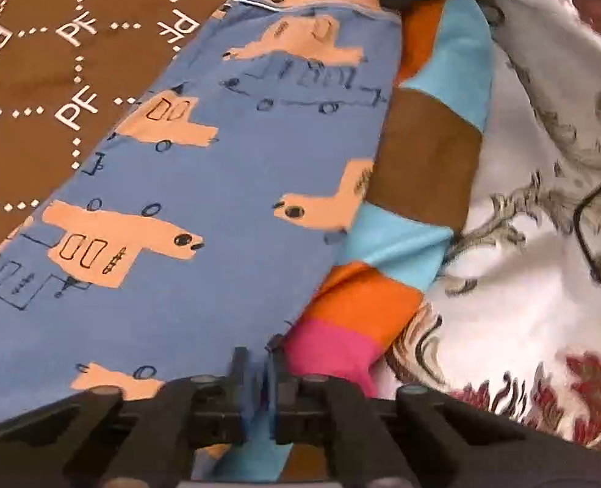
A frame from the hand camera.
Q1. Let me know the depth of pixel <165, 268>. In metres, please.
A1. around 0.194 m

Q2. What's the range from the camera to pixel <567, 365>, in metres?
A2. around 0.165 m

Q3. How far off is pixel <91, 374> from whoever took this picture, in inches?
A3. around 6.4 in

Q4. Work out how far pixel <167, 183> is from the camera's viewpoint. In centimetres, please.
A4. around 22.6 cm

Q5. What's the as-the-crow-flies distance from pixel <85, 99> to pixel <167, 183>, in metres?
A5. around 0.108 m

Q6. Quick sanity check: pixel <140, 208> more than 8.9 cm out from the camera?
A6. yes

